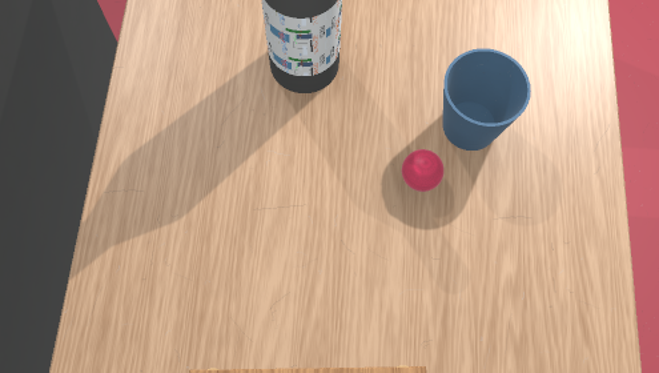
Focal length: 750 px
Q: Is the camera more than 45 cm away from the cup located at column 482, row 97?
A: yes
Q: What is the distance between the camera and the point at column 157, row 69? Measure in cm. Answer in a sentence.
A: Along the camera's viewing axis, the point at column 157, row 69 is 81.2 cm out.
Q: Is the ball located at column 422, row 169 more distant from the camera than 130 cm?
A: no
